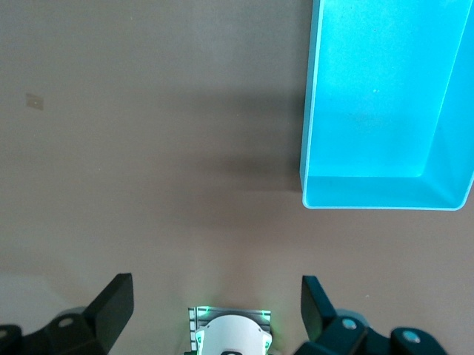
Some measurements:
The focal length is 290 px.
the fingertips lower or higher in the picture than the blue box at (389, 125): lower
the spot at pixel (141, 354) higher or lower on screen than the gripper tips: lower
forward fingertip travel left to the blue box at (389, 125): 32.3cm
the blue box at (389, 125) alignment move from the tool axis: 26.4cm to the right, 11.2cm up
